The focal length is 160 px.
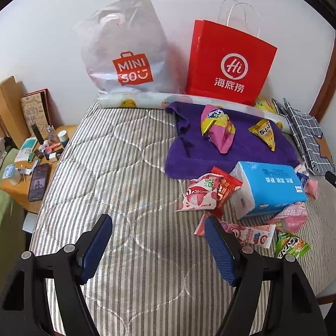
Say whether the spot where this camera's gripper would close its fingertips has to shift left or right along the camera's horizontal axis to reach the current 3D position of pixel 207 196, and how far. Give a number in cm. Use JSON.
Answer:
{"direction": "right", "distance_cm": 6.3}

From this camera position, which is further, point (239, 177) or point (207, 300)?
point (239, 177)

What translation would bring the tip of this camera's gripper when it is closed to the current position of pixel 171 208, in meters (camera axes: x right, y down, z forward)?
(0.014, 0.022, 0.118)

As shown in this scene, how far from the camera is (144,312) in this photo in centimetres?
14.0

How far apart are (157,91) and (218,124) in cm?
20.0

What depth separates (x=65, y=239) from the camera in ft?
0.610

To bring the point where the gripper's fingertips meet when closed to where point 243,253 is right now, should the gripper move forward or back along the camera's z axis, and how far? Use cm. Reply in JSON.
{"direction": "back", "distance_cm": 6.0}

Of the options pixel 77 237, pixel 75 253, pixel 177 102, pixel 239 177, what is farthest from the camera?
pixel 177 102

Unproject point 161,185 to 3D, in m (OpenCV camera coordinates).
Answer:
(-0.011, 0.031, 0.271)

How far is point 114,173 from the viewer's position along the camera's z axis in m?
0.275

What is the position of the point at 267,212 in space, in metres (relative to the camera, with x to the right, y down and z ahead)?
(0.177, 0.075, 0.233)

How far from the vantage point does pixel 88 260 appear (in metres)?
0.063

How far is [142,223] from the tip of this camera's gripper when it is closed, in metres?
0.108

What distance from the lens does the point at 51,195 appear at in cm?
22.7

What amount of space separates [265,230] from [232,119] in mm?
327

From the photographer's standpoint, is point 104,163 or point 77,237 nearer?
point 77,237

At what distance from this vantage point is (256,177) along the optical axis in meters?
0.230

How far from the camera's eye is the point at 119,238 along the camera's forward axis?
20.4 centimetres

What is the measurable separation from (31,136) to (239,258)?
0.879 m

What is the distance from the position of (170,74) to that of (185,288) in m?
0.466

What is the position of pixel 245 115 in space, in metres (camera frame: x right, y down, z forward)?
(0.233, -0.158, 0.416)

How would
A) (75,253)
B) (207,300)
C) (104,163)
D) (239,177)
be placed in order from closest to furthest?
(75,253), (207,300), (239,177), (104,163)

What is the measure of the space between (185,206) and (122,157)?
156mm

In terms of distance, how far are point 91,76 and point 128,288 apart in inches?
19.36

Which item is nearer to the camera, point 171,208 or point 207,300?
point 207,300

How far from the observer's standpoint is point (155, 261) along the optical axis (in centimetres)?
19.0

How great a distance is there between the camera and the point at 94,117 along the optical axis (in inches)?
14.85
